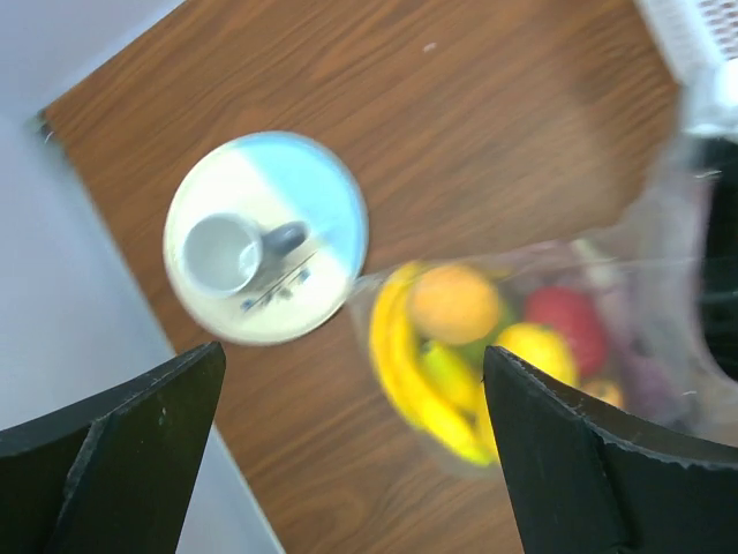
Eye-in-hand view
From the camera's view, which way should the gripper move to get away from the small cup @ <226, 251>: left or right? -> right
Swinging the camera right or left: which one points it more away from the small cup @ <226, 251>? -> right
